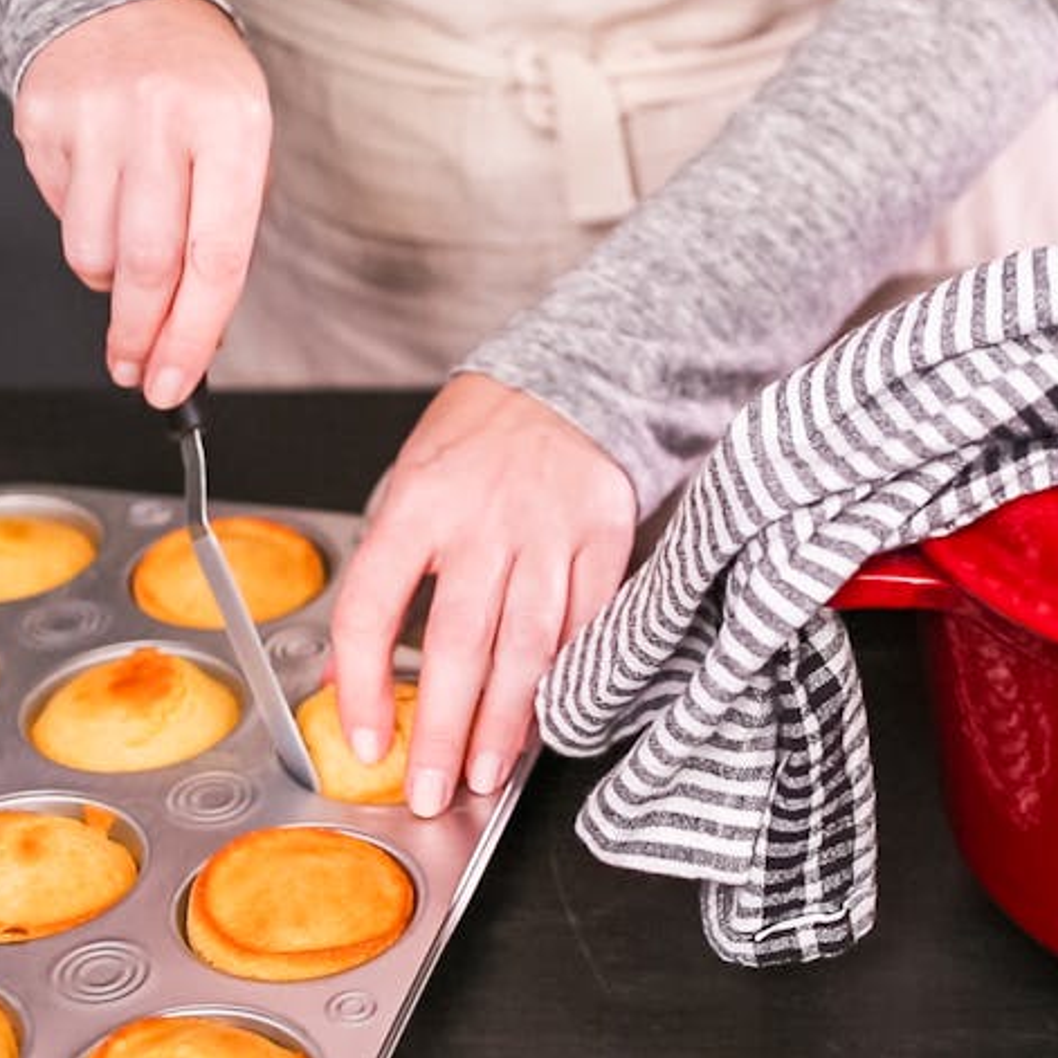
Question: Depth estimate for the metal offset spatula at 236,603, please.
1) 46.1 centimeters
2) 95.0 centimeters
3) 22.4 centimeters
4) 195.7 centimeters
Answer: 2) 95.0 centimeters

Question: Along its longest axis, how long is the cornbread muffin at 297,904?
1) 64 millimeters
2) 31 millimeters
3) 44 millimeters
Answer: 1) 64 millimeters

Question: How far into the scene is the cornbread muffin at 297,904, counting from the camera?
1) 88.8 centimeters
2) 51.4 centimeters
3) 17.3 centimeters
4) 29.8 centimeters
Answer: 1) 88.8 centimeters

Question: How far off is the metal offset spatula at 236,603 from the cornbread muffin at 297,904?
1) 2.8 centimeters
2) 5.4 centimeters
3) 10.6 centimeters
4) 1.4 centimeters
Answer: 3) 10.6 centimeters

